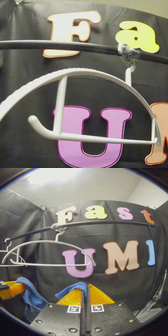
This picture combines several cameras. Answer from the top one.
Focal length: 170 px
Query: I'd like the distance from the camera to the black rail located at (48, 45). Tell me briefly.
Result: Roughly 0.256m.
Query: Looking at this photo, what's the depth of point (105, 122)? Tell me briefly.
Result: About 0.617m.
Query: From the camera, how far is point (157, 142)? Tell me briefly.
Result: 0.310m, roughly.
